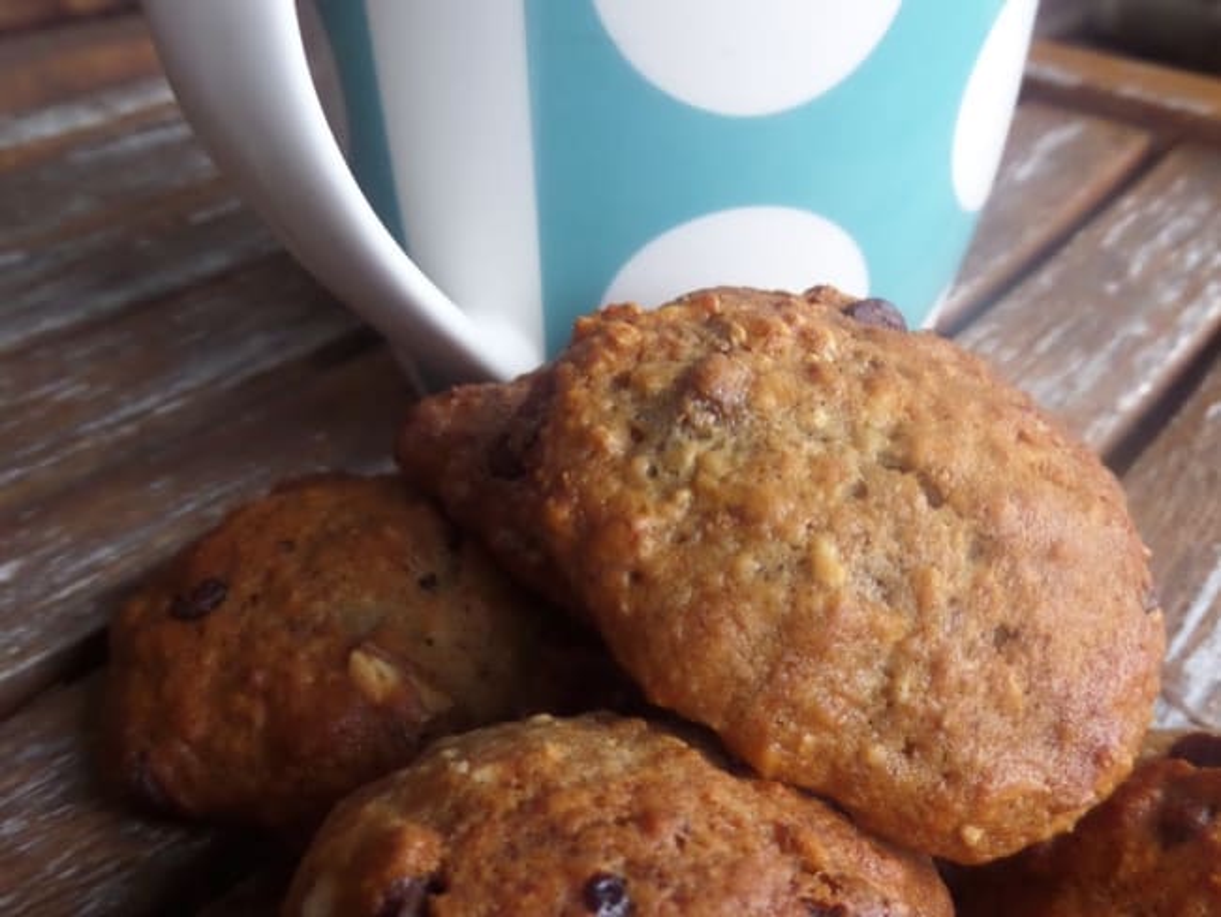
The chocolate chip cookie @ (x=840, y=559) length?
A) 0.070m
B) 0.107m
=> A
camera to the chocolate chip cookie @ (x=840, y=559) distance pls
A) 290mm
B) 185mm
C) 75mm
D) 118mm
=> B
